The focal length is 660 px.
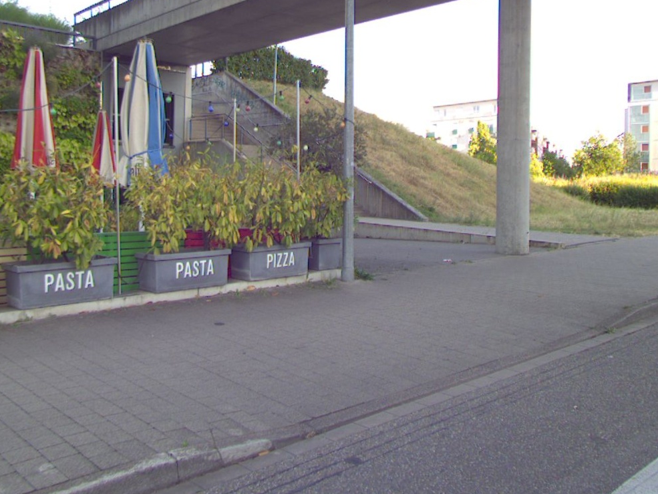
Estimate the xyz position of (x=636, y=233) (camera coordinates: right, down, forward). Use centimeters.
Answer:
(745, -35, 1671)

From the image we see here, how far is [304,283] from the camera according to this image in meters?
8.57

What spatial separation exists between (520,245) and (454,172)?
50.5 feet

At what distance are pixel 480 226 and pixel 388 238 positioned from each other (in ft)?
10.4

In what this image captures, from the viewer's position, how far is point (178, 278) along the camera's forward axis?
290 inches

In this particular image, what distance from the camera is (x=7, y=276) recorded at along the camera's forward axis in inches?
256

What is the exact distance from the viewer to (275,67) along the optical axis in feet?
94.5

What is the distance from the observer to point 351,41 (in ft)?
28.8

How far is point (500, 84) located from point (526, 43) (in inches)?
33.5

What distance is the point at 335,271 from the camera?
924 centimetres

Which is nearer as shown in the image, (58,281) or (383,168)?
(58,281)

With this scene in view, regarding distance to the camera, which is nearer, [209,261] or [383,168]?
[209,261]

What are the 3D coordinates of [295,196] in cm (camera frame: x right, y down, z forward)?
(-44, -65, 873)

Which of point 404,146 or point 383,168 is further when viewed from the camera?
point 404,146

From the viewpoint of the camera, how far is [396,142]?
2801 cm

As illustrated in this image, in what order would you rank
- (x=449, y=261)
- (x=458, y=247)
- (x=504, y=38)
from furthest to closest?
(x=458, y=247), (x=504, y=38), (x=449, y=261)

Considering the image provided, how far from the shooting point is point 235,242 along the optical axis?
8232 mm

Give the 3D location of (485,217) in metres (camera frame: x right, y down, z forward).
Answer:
(4.83, -0.91, 20.99)

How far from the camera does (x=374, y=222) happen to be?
56.8 feet

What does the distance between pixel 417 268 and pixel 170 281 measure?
13.9ft

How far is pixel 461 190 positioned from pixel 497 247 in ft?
37.5

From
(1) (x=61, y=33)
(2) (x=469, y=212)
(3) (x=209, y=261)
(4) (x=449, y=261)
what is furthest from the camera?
(1) (x=61, y=33)

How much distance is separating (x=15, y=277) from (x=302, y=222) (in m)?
3.48
